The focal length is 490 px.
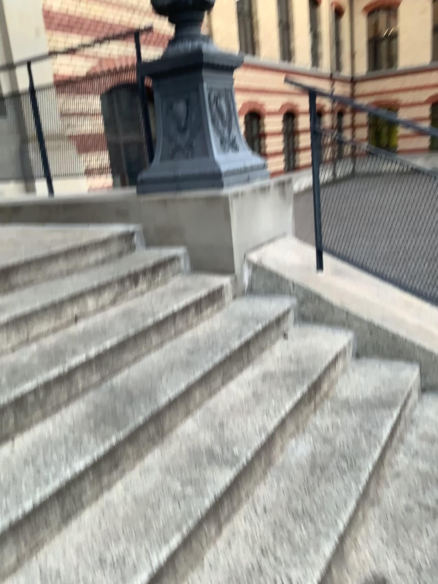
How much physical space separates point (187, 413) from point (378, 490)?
2.49 feet

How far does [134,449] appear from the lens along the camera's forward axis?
1605mm

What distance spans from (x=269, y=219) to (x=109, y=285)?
114cm

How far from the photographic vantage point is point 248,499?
1.59m

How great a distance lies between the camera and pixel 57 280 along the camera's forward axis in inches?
90.7

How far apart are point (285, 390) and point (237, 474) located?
0.49 m

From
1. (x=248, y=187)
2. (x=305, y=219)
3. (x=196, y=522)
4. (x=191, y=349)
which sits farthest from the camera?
(x=305, y=219)

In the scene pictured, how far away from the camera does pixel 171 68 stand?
2834mm

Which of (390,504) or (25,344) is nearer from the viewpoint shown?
(390,504)

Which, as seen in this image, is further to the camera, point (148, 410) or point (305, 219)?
point (305, 219)

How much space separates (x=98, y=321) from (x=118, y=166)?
1.71m

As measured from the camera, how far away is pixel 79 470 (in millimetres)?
1418

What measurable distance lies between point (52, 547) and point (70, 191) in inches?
118

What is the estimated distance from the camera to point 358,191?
8.59 ft

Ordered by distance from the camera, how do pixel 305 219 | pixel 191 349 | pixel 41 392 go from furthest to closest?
pixel 305 219
pixel 191 349
pixel 41 392

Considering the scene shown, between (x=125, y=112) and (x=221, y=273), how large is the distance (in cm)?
143

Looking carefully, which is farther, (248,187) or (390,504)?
(248,187)

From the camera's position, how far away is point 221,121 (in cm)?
293

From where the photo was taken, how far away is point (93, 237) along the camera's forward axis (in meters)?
2.69

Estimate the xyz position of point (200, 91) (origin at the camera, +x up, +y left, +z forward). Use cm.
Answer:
(113, 10, 282)

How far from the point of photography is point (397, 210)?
2.53 metres

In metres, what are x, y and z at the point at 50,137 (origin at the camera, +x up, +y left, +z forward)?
(1.16, 1.31, 3.81)

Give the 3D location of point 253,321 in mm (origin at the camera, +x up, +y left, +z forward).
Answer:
(-176, -172, 2373)
